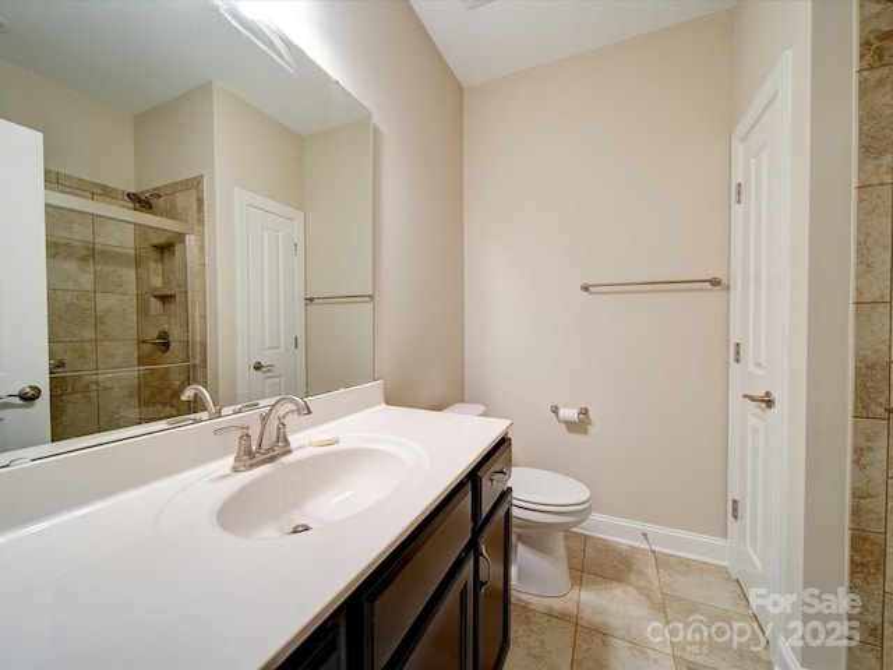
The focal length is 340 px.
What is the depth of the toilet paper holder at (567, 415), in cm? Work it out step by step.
Opposite edges: (550, 411), (589, 414)
True span: about 21.2 cm
Apparent span = sqrt((589 - 550)^2 + (414 - 411)^2) = 39 px
Distance = focal length * true span / apparent span = 340 * 21.2 / 39 = 184.8 cm
